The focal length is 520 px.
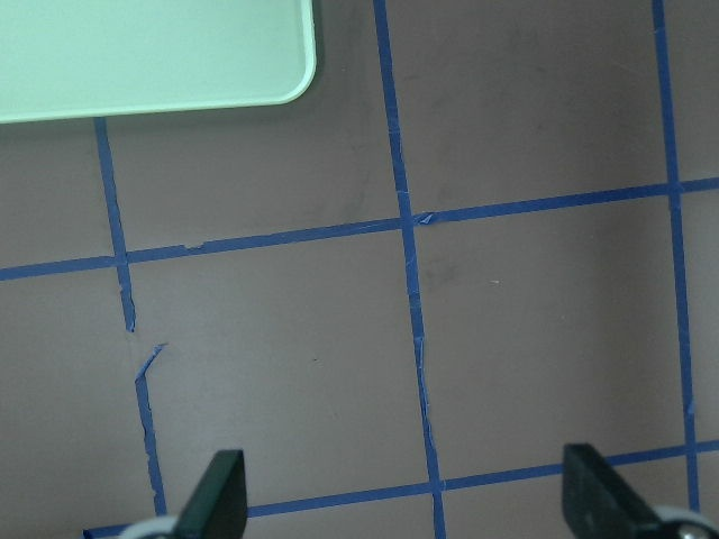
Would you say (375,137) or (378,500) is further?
(378,500)

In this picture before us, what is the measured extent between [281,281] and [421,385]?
15.4 cm

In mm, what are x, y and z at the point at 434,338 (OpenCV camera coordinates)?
(64, 59, 460)

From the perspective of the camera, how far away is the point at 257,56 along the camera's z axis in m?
0.430

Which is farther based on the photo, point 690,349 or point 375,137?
point 690,349

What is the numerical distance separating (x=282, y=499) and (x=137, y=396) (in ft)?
0.512

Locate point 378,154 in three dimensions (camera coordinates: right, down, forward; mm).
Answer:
(14, -99, 443)

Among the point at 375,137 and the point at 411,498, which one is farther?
the point at 411,498

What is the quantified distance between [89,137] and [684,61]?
510mm

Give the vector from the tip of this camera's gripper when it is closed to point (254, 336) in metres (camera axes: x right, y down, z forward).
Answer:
(-0.104, -0.001, 0.291)

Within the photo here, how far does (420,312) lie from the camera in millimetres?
457

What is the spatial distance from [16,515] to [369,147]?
44.6cm

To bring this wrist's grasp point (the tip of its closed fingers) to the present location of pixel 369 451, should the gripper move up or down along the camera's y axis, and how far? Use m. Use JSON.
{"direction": "down", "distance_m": 0.104}

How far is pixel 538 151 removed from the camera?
44.9 centimetres

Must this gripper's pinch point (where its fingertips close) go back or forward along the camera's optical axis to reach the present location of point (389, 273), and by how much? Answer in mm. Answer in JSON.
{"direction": "forward", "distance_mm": 292}

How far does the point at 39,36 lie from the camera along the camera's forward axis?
0.419 m

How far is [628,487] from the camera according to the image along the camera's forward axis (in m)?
0.120

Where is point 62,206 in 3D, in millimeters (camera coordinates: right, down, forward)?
(-249, -55, 434)

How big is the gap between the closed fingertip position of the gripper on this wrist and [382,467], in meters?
0.329

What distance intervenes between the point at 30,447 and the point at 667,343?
0.571 m

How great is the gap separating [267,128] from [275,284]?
0.132 meters

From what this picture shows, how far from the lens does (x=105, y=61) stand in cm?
42.4

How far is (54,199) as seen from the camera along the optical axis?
43.3 centimetres

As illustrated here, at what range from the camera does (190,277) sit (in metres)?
0.445

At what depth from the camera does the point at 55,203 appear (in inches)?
17.07
